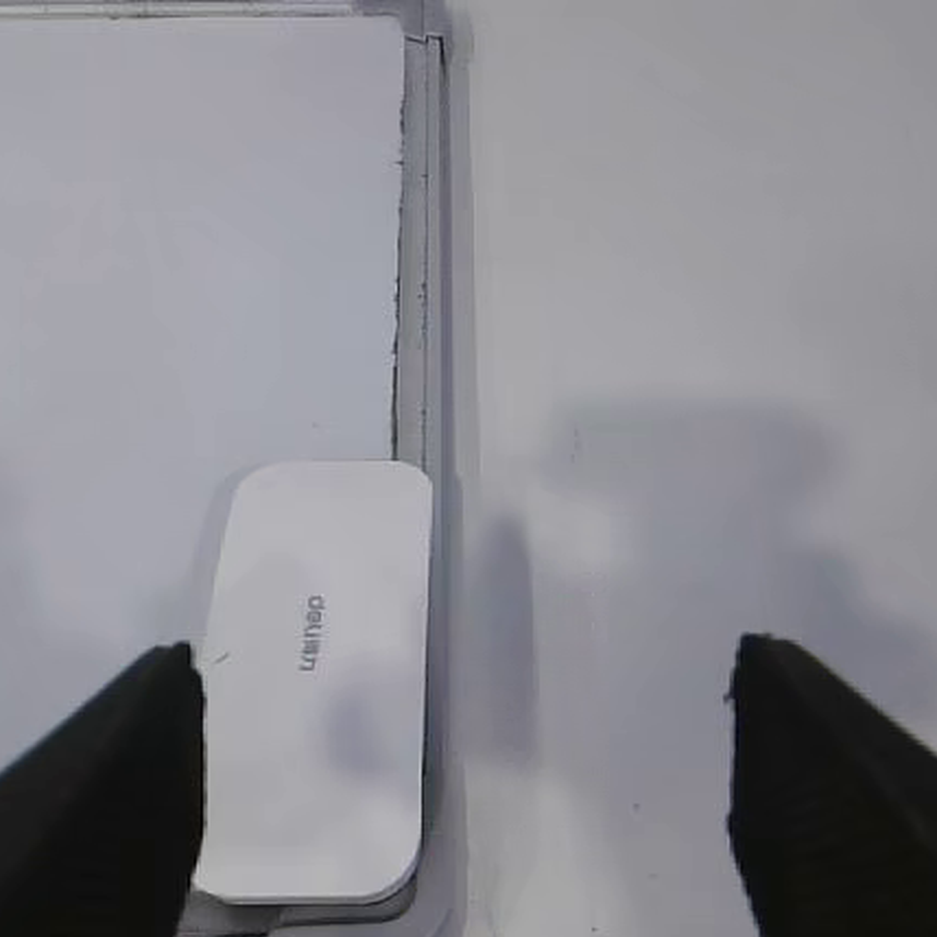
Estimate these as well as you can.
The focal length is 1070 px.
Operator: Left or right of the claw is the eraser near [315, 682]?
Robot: left
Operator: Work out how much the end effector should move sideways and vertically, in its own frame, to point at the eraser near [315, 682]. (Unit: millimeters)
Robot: left by 37mm, down by 91mm
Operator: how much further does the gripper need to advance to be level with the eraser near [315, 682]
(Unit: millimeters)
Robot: 137mm
